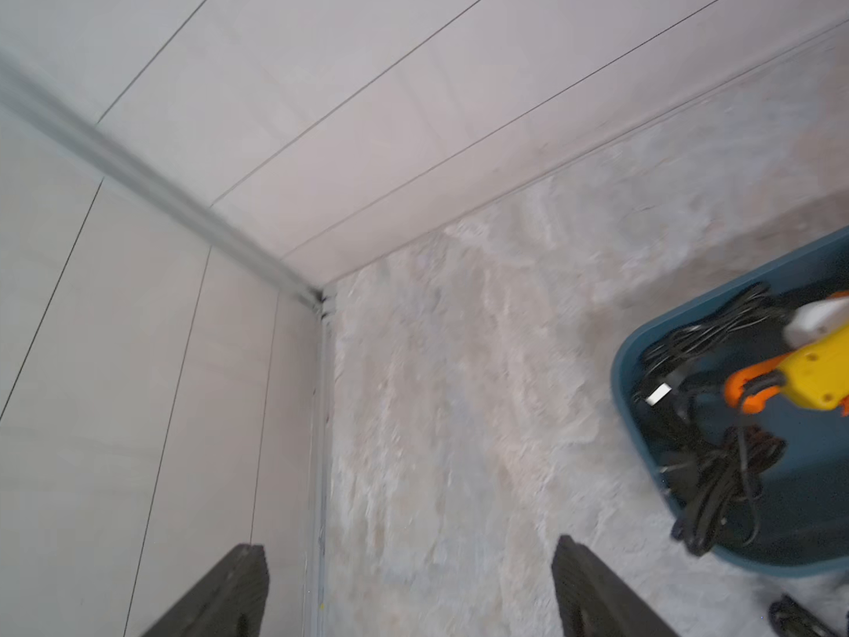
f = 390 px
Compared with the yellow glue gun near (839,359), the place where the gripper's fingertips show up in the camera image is lower.
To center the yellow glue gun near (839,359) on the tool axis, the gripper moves 0.249 m to the right and 0.025 m down.
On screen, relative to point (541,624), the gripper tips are higher.
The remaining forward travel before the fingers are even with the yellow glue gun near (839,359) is 0.134 m.
